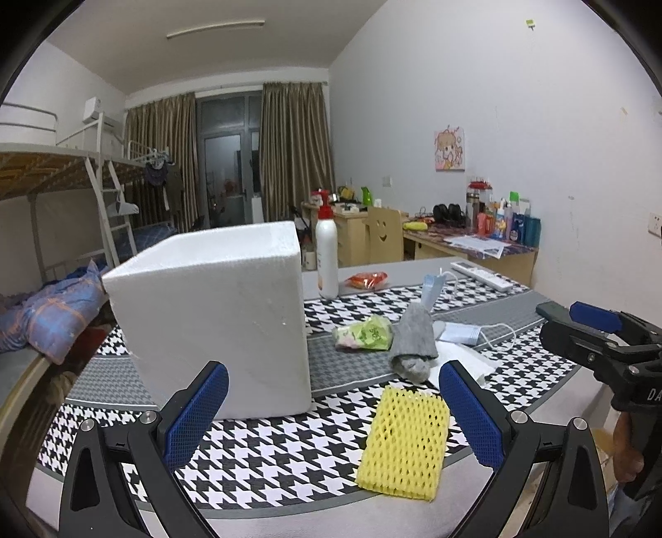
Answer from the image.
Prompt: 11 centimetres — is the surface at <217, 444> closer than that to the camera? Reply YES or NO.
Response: NO.

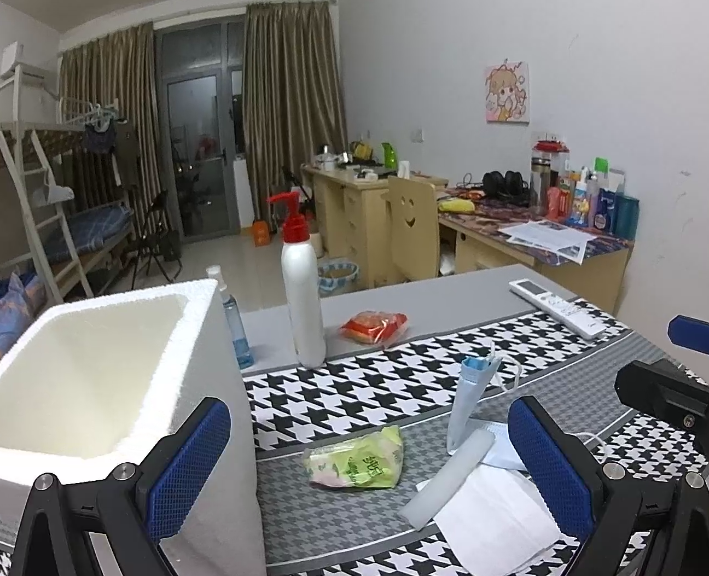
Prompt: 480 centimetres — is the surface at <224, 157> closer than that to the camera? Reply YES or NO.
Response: YES.

